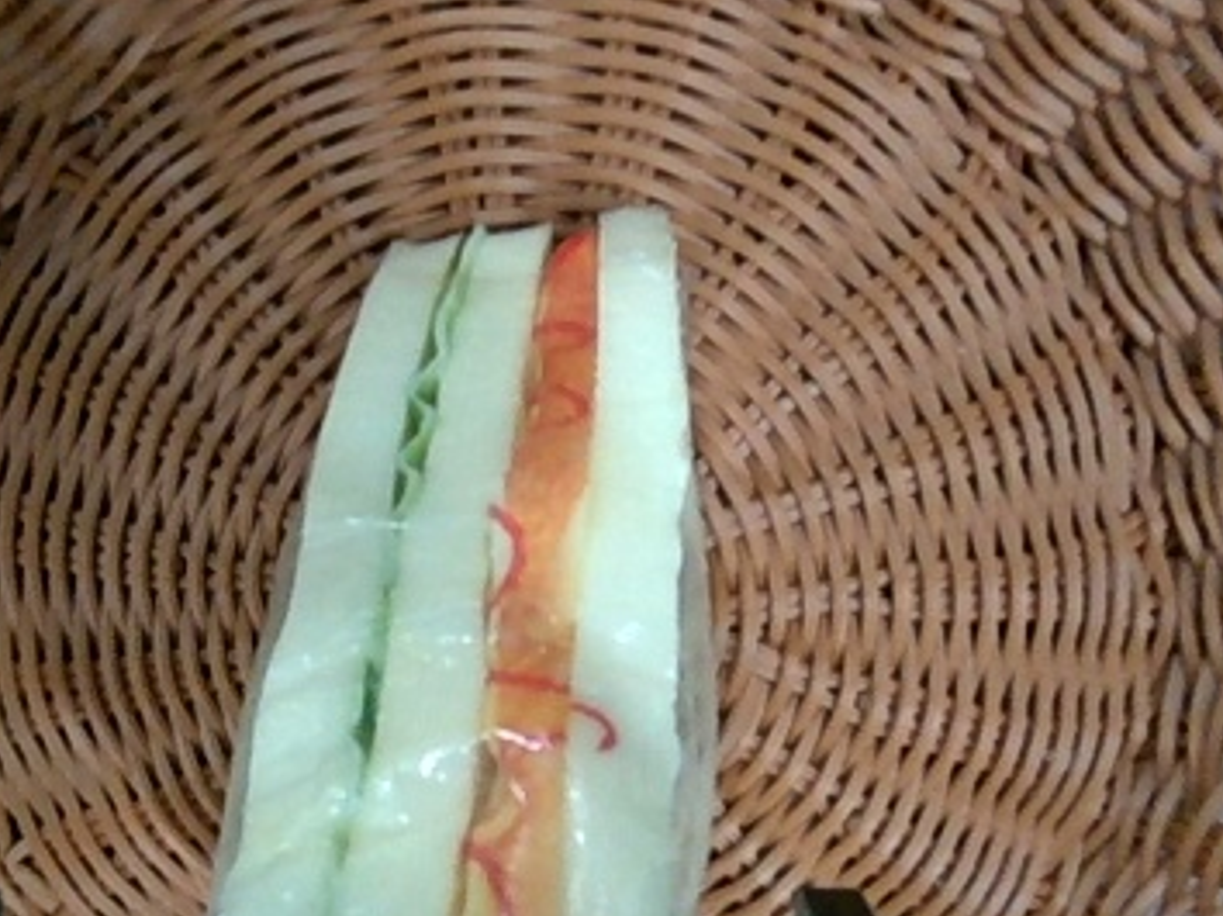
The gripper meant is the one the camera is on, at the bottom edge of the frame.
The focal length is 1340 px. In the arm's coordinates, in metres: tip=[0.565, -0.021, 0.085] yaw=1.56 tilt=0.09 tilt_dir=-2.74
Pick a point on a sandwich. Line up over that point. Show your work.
Sandwich: at (485, 772)
Spot straight below the gripper: (410, 906)
Error right in the picture ≈ 0.010 m
Error up in the picture ≈ 0.020 m
Picture right, in the arm's axes = (cos(yaw), sin(yaw)) = (cos(1.56), sin(1.56)) = (0.011, 1.000)
Picture up, in the arm's axes = (-sin(yaw), cos(yaw)) = (-1.000, 0.011)
Move = error right · picture right + error up · picture up = 0.010 · (0.011, 1.000) + 0.020 · (-1.000, 0.011) = (-0.020, 0.010) m
New position = tip + move = (0.565, -0.021) + (-0.020, 0.010) = (0.545, -0.011) m
Distance to move = √((-0.020)² + 0.010²) = 0.022 m
Already lined up (within 0.02 m)? 0.022 ≥ 0.02, so no
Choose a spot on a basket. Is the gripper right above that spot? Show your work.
Basket: at (1055, 323)
Spot straight below the gripper: (410, 906)
Error right in the picture ≈ 0.101 m
Error up in the picture ≈ 0.072 m
Picture right, in the arm's axes = (cos(yaw), sin(yaw)) = (cos(1.56), sin(1.56)) = (0.011, 1.000)
Picture up, in the arm's axes = (-sin(yaw), cos(yaw)) = (-1.000, 0.011)
Move = error right · picture right + error up · picture up = 0.101 · (0.011, 1.000) + 0.072 · (-1.000, 0.011) = (-0.071, 0.102) m
New position = tip + move = (0.565, -0.021) + (-0.071, 0.102) = (0.494, 0.081) m
Distance to move = √((-0.071)² + 0.102²) = 0.124 m
Lined up (within 0.02 m)? 0.124 ≥ 0.02, so no
